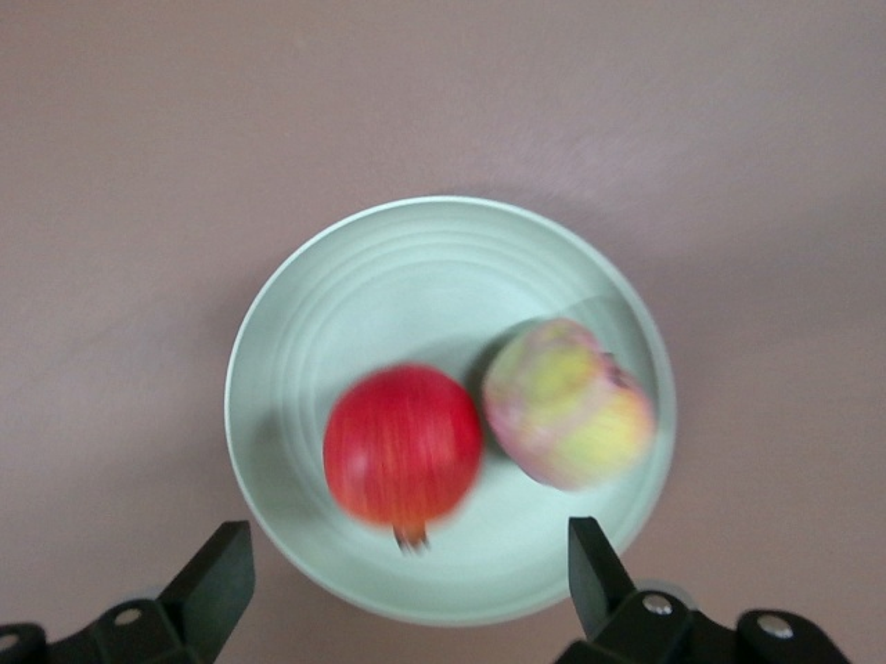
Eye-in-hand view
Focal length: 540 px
**In the real world, how wide is the peach?**
0.073 meters.

**How distant is the green plate located at column 348, row 306 from the peach located at column 568, row 403?**
0.125 meters.

**The green plate or the red apple: which one is nearer the camera?**
The red apple.

